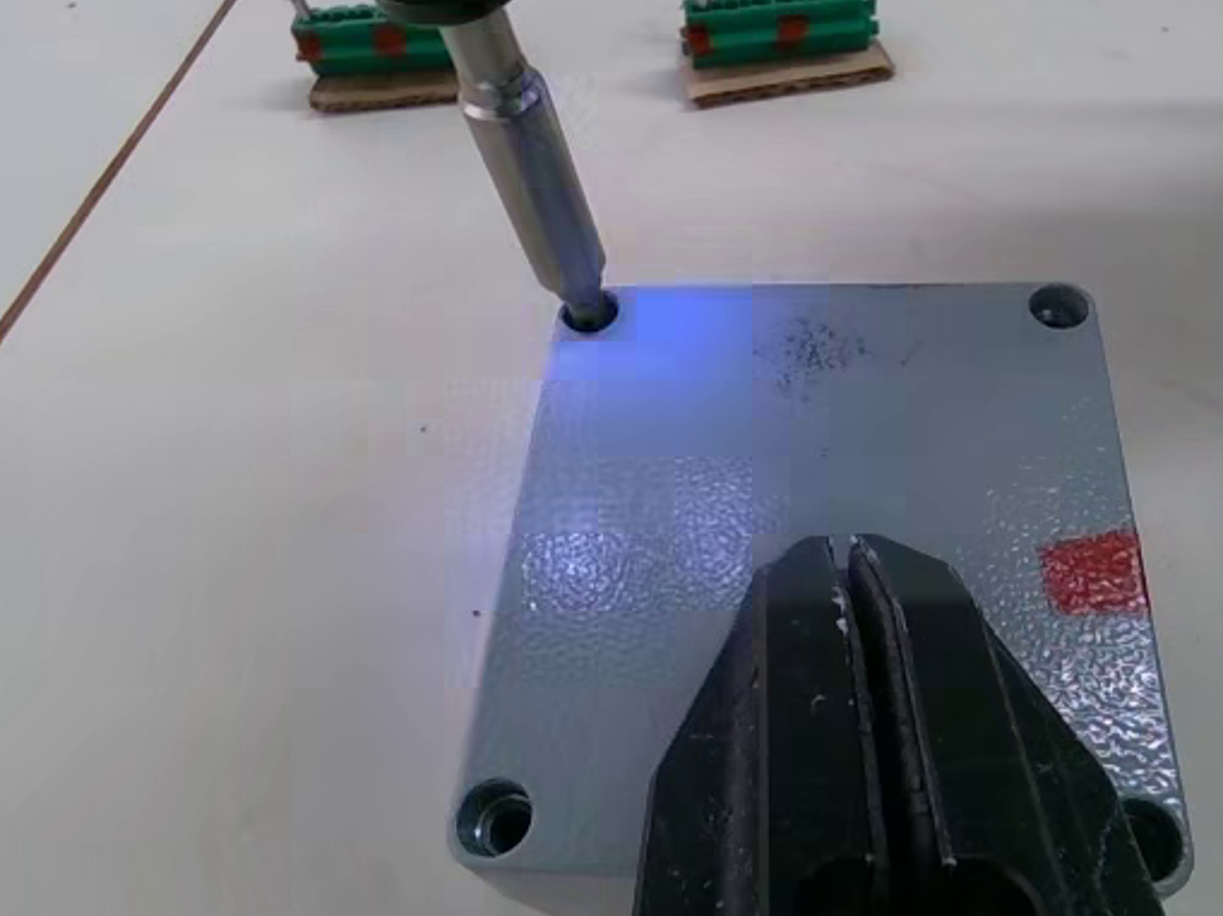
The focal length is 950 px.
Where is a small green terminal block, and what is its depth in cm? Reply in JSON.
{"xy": [791, 20], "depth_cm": 23.1}
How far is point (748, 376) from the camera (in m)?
0.119
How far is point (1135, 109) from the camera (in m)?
0.228
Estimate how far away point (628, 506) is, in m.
0.110
